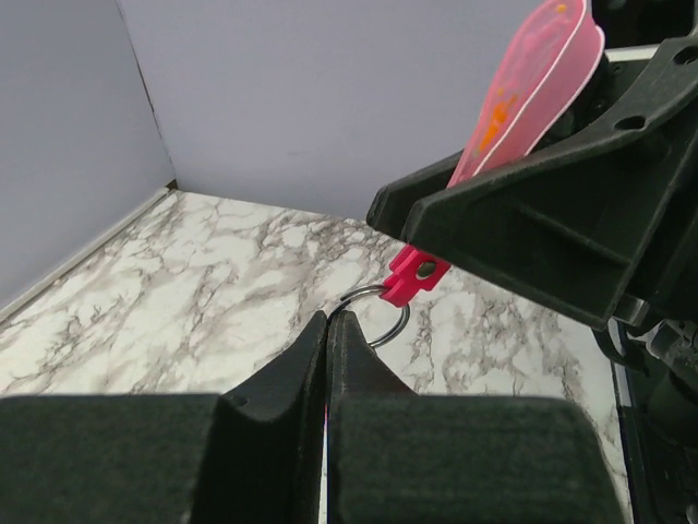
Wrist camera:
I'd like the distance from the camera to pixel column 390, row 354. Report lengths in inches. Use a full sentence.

Pixel column 390, row 354 sits 19 in from the camera.

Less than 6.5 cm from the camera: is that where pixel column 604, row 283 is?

No

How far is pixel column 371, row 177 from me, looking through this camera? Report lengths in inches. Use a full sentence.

The range from the camera to pixel column 371, row 177 is 27 in.

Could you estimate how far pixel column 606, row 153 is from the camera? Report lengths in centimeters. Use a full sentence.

Along the camera's viewing axis, pixel column 606, row 153 is 14 cm out.

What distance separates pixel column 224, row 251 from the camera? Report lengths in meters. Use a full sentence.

Seen from the camera, pixel column 224, row 251 lies at a depth of 0.64 m.

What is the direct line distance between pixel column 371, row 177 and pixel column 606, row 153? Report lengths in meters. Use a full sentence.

Measured point to point, pixel column 371, row 177 and pixel column 606, row 153 are 0.57 m apart.

